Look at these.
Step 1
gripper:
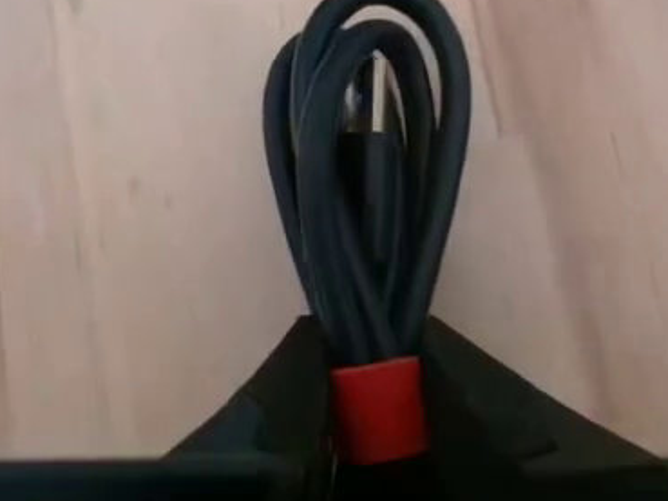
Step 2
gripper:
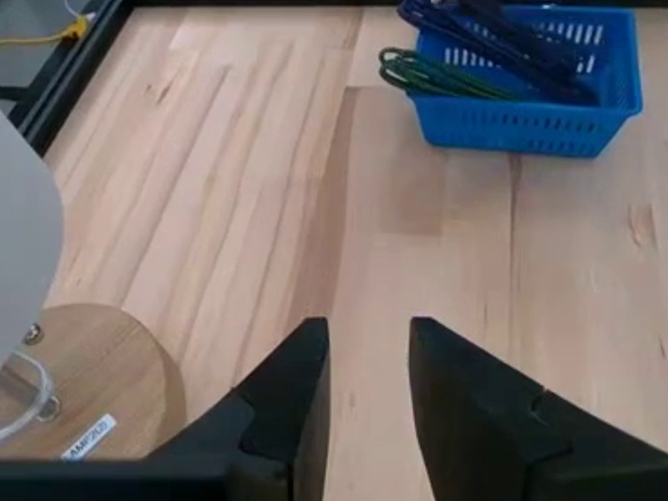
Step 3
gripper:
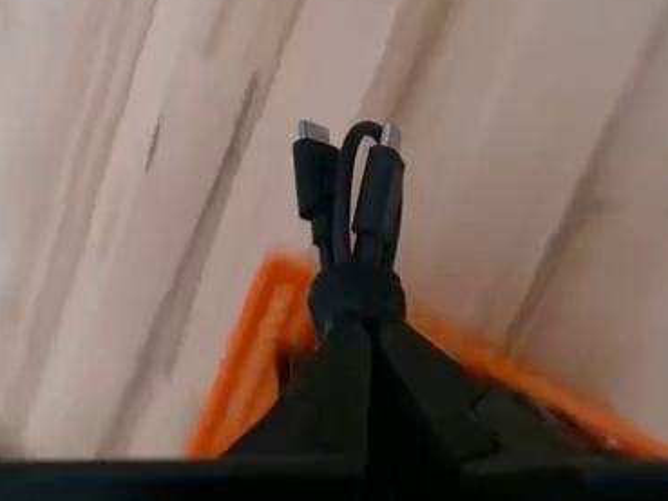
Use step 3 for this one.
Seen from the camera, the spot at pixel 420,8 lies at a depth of 242 millimeters.
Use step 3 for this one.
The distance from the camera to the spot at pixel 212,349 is 286 millimeters.
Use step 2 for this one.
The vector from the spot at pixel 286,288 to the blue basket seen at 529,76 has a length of 247 millimeters.
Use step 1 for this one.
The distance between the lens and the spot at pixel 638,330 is 99 millimeters.
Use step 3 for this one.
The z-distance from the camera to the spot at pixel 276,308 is 220 millimeters.
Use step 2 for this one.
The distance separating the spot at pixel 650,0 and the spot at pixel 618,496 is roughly 589 millimeters.
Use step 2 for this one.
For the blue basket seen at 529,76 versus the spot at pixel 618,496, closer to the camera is the spot at pixel 618,496.
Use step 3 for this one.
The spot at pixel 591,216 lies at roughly 232 millimeters from the camera.
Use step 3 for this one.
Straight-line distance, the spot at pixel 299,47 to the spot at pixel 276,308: 118 millimeters.
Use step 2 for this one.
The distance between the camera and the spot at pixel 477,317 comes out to 370 millimeters.
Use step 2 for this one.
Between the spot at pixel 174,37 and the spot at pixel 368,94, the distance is 219 millimeters.
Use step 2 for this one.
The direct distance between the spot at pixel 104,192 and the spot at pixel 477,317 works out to 304 millimeters.
